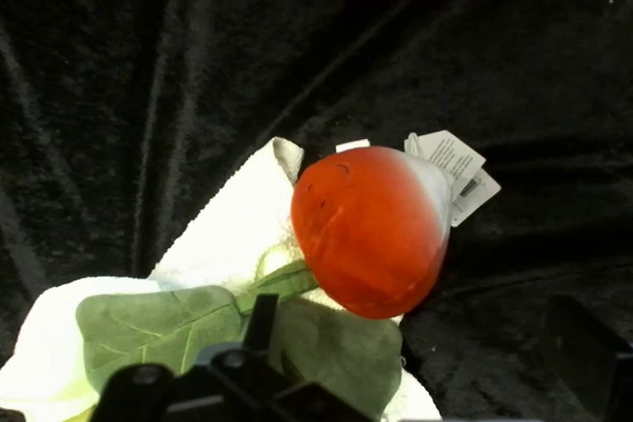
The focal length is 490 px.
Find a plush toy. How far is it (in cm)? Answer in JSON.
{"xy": [370, 199], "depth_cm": 19.9}
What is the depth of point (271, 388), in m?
0.102
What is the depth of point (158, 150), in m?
0.304
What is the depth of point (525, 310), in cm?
27.3
